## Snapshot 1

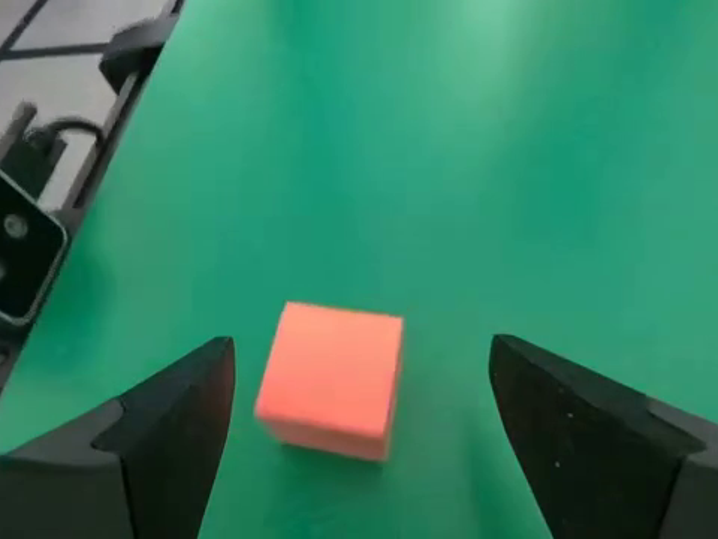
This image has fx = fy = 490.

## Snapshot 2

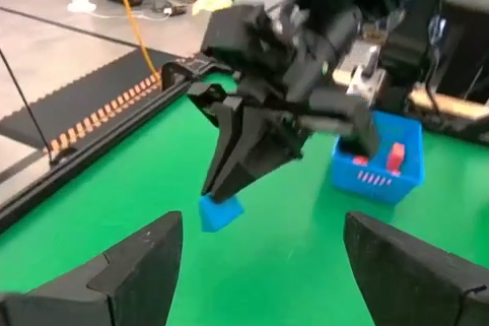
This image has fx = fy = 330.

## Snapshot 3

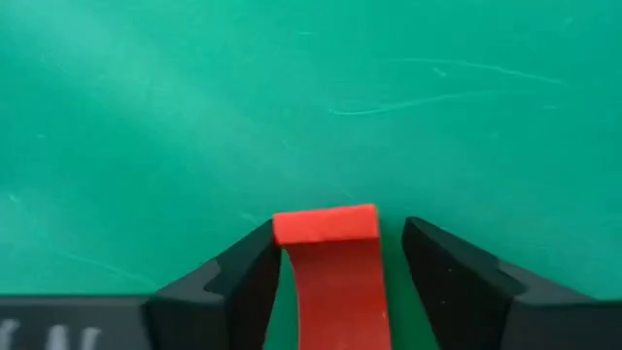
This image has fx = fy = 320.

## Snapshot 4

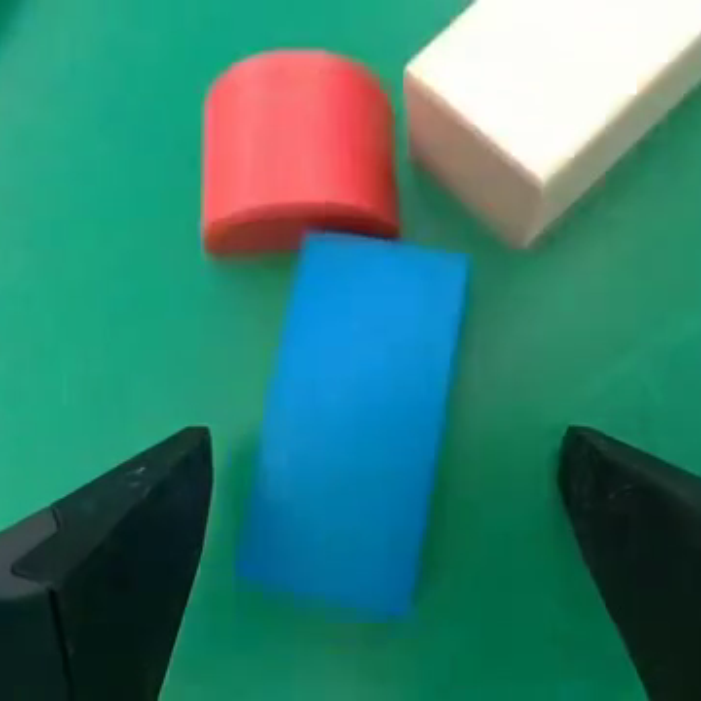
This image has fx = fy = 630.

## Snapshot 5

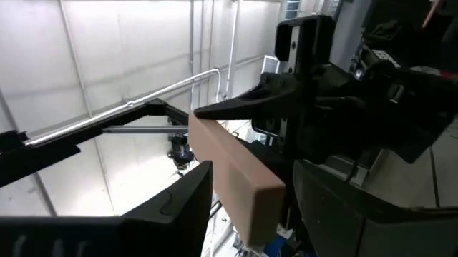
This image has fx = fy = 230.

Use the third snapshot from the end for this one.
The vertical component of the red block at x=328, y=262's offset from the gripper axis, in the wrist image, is 0.2 cm down.
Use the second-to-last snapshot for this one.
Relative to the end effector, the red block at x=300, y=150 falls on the left.
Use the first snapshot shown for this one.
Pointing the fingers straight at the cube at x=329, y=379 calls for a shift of 0.6 cm to the left and 1.5 cm down.
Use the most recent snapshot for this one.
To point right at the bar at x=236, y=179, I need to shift 0.7 cm to the left and 0.9 cm down.
